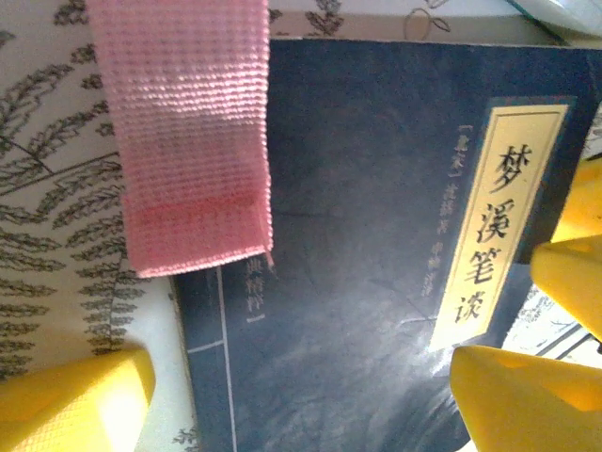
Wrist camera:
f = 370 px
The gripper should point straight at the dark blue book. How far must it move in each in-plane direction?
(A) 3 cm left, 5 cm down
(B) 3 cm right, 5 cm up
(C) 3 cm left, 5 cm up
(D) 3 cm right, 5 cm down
B
